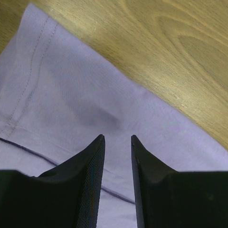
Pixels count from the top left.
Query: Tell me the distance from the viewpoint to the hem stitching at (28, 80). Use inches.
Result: 6.0
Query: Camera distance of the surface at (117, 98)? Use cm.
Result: 16.3
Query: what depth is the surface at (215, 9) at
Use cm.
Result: 14.9
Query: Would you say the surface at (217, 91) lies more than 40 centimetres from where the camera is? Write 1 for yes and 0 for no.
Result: 0
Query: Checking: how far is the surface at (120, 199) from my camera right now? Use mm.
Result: 199
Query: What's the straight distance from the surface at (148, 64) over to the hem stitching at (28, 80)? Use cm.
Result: 9.9
